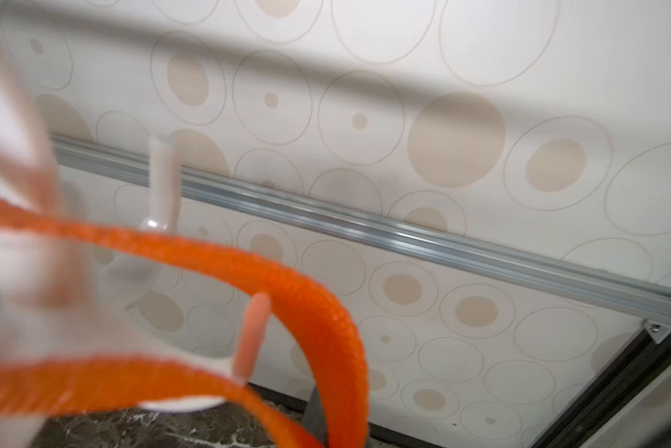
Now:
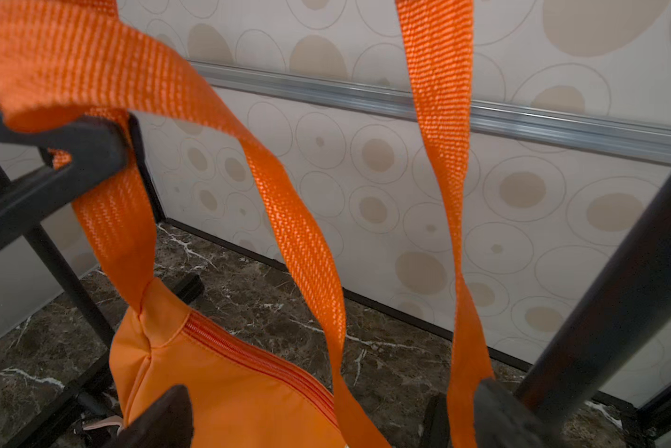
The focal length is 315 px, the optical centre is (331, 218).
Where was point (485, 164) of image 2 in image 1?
[370, 266]
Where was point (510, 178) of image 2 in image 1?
[391, 279]
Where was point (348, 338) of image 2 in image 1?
[237, 447]
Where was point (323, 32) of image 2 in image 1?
[200, 128]
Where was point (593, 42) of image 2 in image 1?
[449, 177]
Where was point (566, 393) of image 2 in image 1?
moved
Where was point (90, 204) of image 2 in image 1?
moved
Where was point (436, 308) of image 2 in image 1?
hidden
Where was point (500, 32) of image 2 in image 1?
[373, 156]
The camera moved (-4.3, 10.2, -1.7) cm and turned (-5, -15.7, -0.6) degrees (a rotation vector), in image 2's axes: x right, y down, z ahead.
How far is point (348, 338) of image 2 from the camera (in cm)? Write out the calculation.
In image 1: (237, 447)
Lens distortion: small, but non-square pixels can throw off triangulation
Depth by eye ≈ 63.9 cm
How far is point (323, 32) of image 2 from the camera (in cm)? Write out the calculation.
In image 1: (200, 128)
Lens distortion: small, but non-square pixels can throw off triangulation
Depth by eye ≈ 46.5 cm
